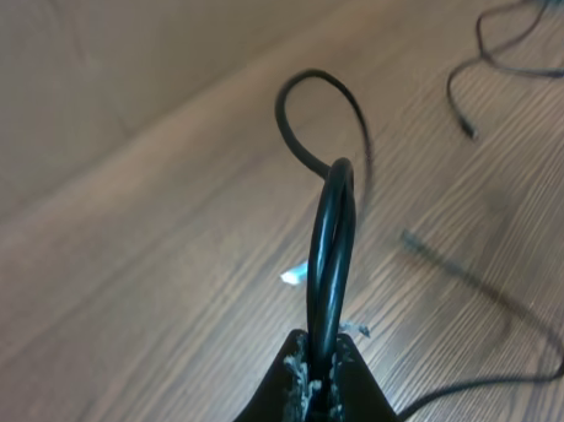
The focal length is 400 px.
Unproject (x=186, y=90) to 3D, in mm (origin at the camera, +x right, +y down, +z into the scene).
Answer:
(-136, -175, 594)

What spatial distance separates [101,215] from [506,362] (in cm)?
46.4

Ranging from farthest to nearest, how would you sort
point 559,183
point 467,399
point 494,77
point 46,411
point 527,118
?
point 494,77, point 527,118, point 559,183, point 46,411, point 467,399

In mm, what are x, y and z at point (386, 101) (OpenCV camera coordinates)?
(150, -158, 560)

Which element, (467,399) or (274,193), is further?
(274,193)

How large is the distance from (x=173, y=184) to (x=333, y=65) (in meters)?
0.308

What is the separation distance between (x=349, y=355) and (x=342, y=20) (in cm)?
72.3

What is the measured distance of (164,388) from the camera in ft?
1.222

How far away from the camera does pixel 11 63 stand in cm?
43.0

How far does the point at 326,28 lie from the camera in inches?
26.79

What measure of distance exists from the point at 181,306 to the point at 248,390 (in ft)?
0.365

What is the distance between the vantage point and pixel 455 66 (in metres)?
0.591

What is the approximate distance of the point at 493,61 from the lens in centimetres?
58.8

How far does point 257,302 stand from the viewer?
40.8cm

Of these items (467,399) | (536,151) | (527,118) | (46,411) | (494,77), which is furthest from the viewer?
(494,77)

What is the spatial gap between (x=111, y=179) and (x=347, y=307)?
0.337 meters

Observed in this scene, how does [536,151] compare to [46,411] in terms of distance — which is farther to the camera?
[536,151]

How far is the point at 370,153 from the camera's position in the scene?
0.506m

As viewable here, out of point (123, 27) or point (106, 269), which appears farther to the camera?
point (123, 27)

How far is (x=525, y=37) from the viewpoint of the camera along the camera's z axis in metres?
0.618

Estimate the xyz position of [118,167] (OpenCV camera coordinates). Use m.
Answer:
(-0.208, -0.056, 0.540)

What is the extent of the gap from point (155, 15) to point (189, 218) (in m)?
0.255

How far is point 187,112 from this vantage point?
0.590m
